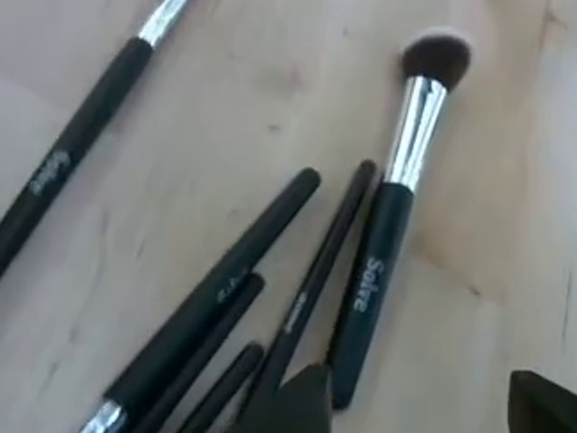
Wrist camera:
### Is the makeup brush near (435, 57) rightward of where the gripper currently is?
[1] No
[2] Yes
2

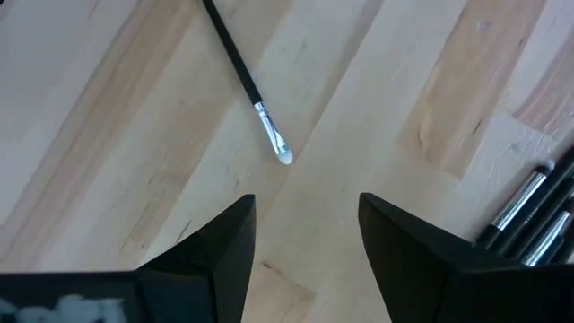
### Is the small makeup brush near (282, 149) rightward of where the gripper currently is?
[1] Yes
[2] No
2

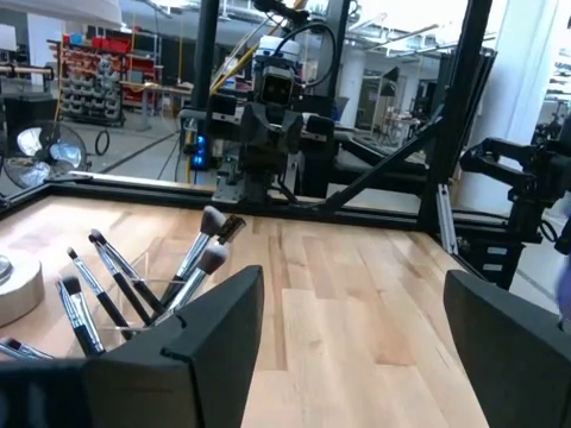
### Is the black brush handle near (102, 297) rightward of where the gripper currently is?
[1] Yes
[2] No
2

